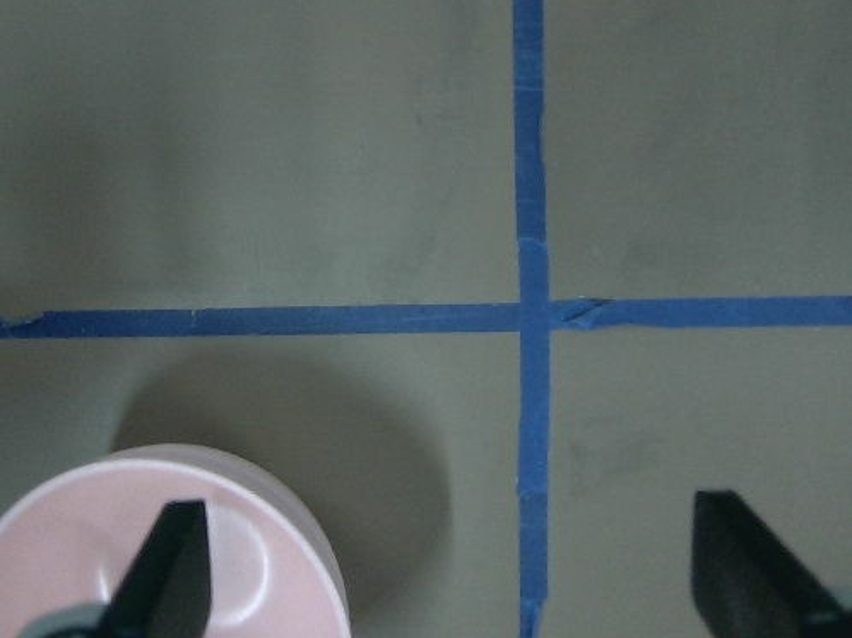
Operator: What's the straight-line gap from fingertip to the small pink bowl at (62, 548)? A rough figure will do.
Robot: It's 0.16 m.
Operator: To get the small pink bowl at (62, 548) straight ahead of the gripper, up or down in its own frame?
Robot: The gripper should go down.
